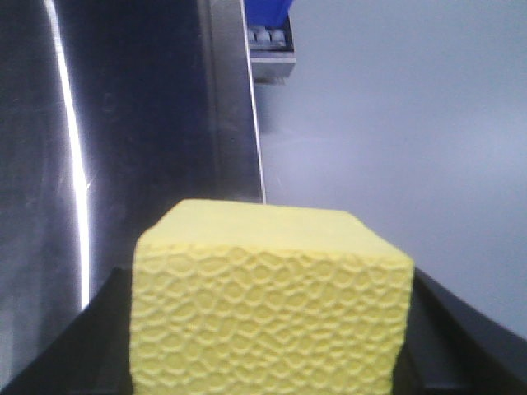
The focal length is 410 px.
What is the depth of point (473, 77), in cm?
120.3
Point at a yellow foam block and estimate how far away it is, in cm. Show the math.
Pixel: (258, 299)
Edges: (132, 297), (408, 297)
Span in pixels = 408 - 132 = 276 px
Real span ≈ 5.6 cm
Distance from the camera = focal length · real span / span in pixels = 410 · 5.6 / 276 = 8.3 cm
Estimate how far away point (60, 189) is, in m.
0.273
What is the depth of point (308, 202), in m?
1.076
